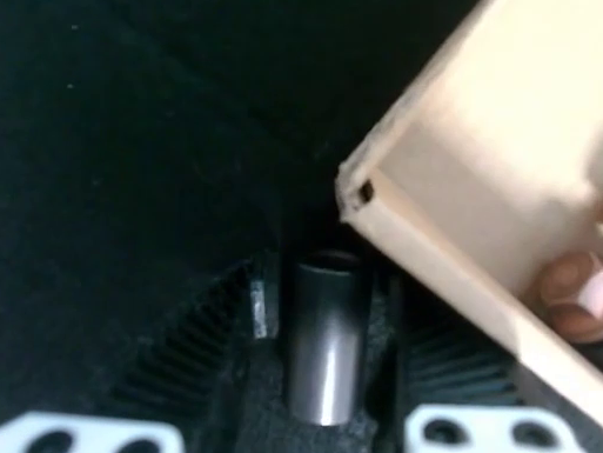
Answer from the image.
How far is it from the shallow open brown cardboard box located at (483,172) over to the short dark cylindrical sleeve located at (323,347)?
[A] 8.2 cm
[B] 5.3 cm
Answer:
[B] 5.3 cm
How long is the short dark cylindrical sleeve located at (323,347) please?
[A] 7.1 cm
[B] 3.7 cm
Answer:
[B] 3.7 cm
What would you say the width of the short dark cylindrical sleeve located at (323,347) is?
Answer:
1.6 cm
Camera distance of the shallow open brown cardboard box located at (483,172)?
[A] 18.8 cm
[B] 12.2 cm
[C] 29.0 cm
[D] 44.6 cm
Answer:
[B] 12.2 cm
